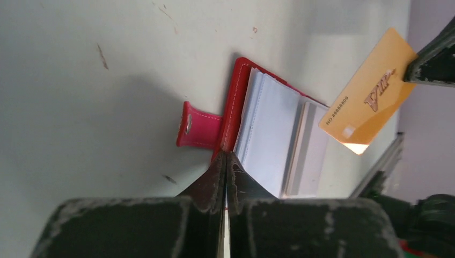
- the yellow card seen at column 375, row 93 long side (inches): 3.3
